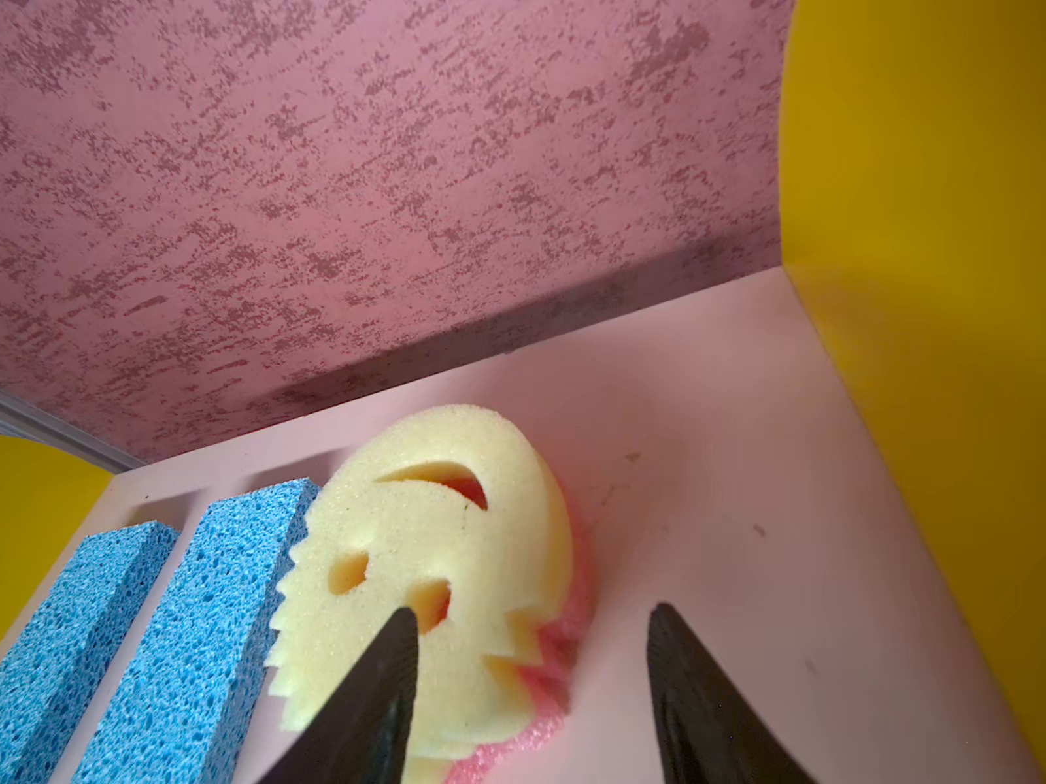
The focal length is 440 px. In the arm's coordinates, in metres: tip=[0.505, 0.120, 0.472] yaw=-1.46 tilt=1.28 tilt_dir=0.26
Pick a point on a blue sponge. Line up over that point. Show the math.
Blue sponge: pixel (12, 736)
Going straight down, the gripper lands at: (600, 685)
Error right in the image ≈ -0.275 m
Error up in the image ≈ 0.006 m, after correcting for the viewing angle (in raw pixels, the point is below the landing spot)
Image right, in the arm's axes = (cos(yaw), sin(yaw)) = (cos(-1.46), sin(-1.46)) = (0.111, -0.994)
Image up, in the arm's axes = (-sin(yaw), cos(yaw)) = (0.994, 0.111)
Move = error right * image right + error up * image up = -0.275 * (0.111, -0.994) + 0.006 * (0.994, 0.111) = (-0.025, 0.274) m
Goal = tip + move = (0.505, 0.120) + (-0.025, 0.274) = (0.480, 0.394) m
Distance to move = sqrt((-0.025)^2 + 0.274^2) = 0.275 m
Lined up to begin with (within 0.02 m)? 0.275 >= 0.02, so no
